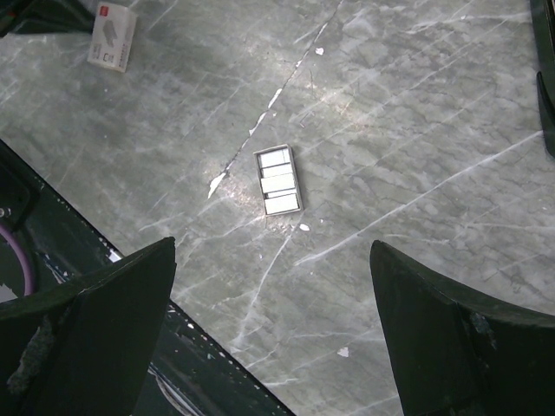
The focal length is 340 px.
Prompt: The gripper tips — how far from the small box at column 114, row 35? Reply in plain English.
Response: Estimated at 0.296 meters.

Prompt: Going 0.2 meters along the direction the fingers point: short of the staples at column 279, row 181 still?
Response: No.

Prompt: Lateral offset, tool tip to the staples at column 279, row 181? Reply in plain English.
Response: For the staples at column 279, row 181: 0.001 meters to the right.

